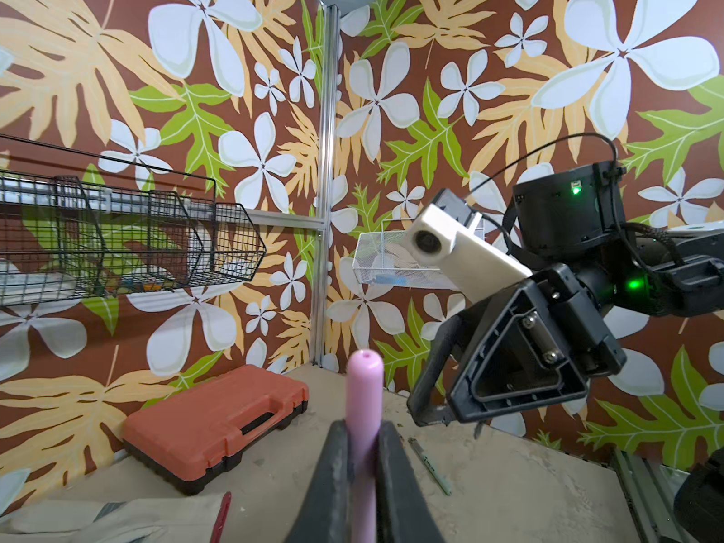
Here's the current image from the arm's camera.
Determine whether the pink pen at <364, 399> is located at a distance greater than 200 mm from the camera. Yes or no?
no
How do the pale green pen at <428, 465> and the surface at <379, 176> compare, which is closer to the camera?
The pale green pen at <428, 465> is closer.
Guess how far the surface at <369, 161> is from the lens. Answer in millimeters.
Estimated at 827 mm.
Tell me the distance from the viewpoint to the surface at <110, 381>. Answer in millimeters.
494 mm or so.
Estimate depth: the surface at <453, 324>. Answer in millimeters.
The depth is 217 mm.
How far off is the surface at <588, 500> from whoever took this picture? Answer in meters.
Maybe 0.473 m.
